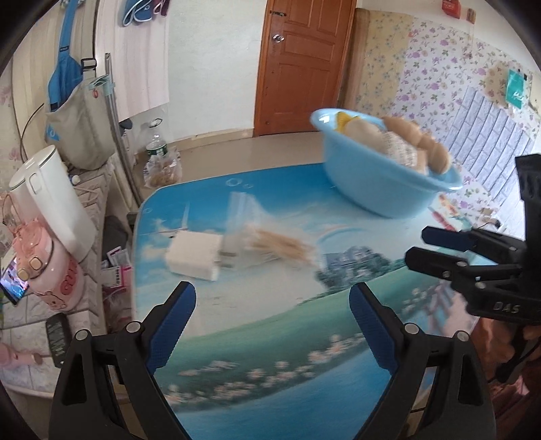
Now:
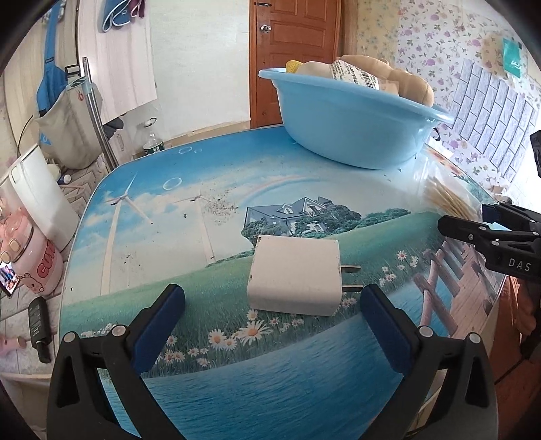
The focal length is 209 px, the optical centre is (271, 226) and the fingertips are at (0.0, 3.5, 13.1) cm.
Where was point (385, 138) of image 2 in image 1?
[411, 199]
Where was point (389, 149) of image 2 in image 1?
[411, 205]
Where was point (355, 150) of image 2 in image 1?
[385, 203]
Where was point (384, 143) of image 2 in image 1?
[409, 201]
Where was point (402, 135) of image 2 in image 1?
[424, 199]
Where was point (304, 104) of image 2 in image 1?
[357, 167]
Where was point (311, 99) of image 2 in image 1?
[366, 166]
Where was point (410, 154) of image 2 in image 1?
[425, 208]
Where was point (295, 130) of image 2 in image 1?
[337, 179]
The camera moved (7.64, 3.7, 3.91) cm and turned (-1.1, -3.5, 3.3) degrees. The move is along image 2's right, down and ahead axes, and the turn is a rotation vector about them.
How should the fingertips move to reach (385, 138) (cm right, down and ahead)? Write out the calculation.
Same point in image 1: (411, 199)
Lens distortion: too large to triangulate
Depth by eye ≈ 16.5 cm
Right of the camera ≈ 10.9 cm
Down from the camera ≈ -8.4 cm
From the fingertips = (right, down, depth) − fingertips = (10.9, -8.4, 16.5) − (0.0, 3.5, 13.1) = (10.9, -11.9, 3.4) cm
If I closed now, would that point be between the fingertips? no
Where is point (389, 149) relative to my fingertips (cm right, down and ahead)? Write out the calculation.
Same point in image 1: (411, 205)
Lens distortion: too large to triangulate
Depth by eye ≈ 17.8 cm
Right of the camera ≈ 12.1 cm
Down from the camera ≈ -7.9 cm
From the fingertips = (right, down, depth) − fingertips = (12.1, -7.9, 17.8) − (0.0, 3.5, 13.1) = (12.1, -11.4, 4.7) cm
If I closed now, would that point be between the fingertips? no
